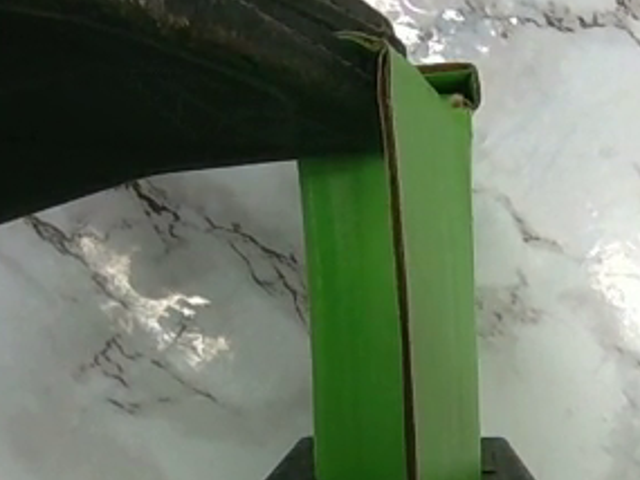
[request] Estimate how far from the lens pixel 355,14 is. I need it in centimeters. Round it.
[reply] 10 centimeters
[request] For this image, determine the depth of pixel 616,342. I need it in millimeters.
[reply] 189 millimeters
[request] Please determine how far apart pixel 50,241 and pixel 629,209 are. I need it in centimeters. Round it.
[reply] 13 centimeters
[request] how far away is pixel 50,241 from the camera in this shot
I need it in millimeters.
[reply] 205 millimeters
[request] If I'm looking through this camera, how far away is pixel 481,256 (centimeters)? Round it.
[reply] 19 centimeters
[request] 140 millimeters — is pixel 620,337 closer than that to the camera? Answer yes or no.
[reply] No
